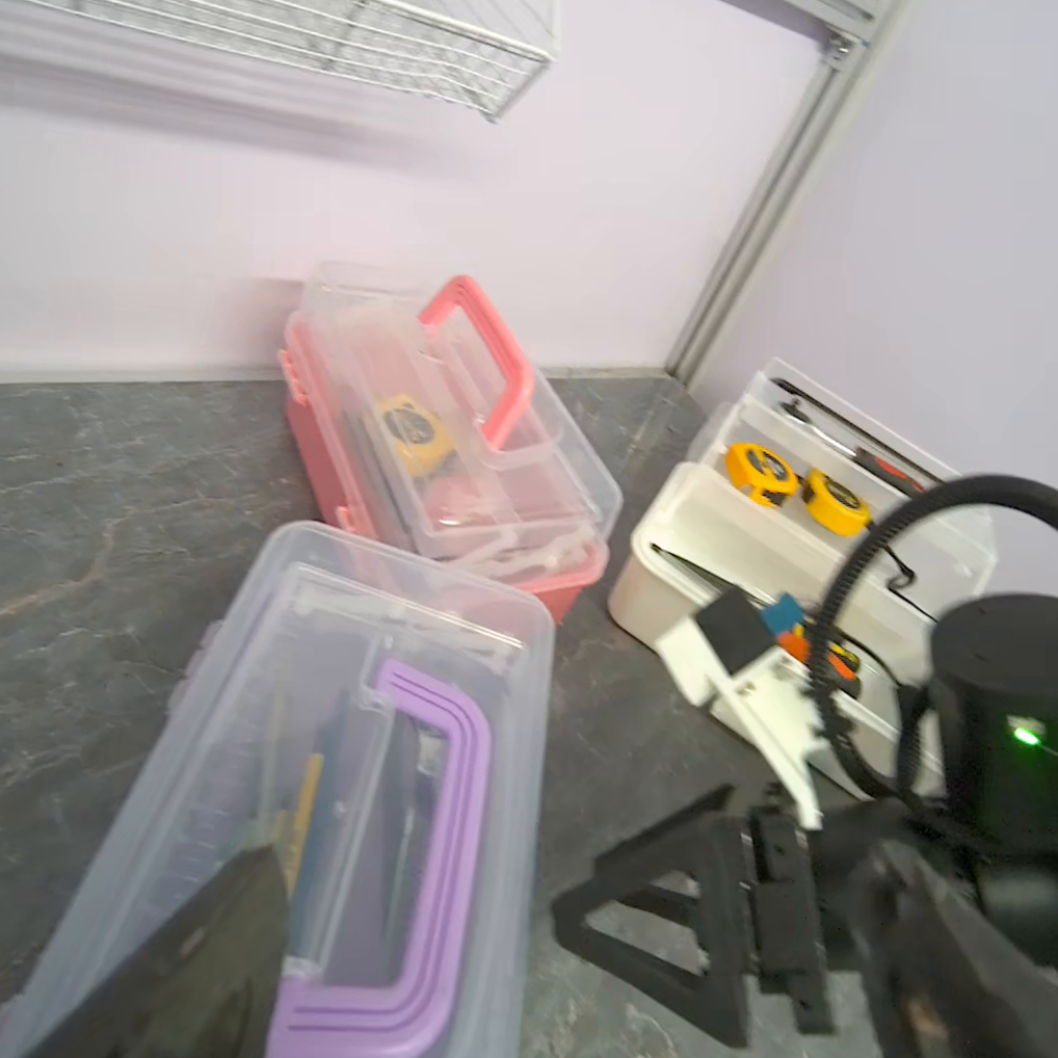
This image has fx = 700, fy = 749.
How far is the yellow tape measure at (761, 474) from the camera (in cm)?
58.0
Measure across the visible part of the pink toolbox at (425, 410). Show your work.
Real span ≈ 25.9 cm
Opposite edges: (284, 350), (620, 494)
Span in the image = √((620 - 284)² + (494 - 350)²) = 366 px
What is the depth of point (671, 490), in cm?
56.9
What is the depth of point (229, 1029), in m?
0.081
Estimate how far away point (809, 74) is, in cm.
72.8
